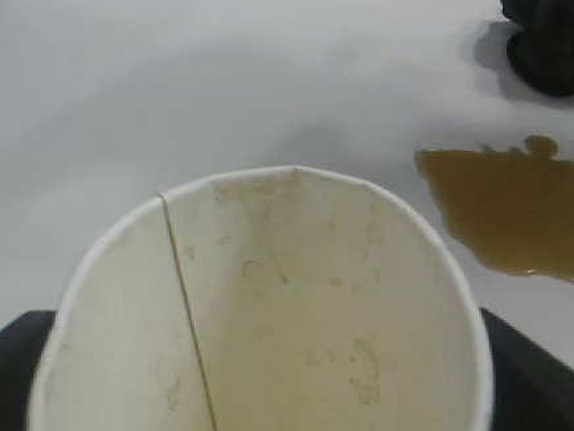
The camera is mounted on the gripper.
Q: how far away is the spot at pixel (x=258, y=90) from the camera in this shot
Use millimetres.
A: 350 mm.
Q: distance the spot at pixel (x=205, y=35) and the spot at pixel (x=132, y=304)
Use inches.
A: 10.7 in.
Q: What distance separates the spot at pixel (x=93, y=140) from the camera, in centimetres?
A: 33.0 cm.
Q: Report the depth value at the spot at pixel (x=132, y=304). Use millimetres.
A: 129 mm.
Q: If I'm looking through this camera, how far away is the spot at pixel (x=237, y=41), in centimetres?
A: 37.1 cm.
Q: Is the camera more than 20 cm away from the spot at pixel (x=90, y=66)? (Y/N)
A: Y.
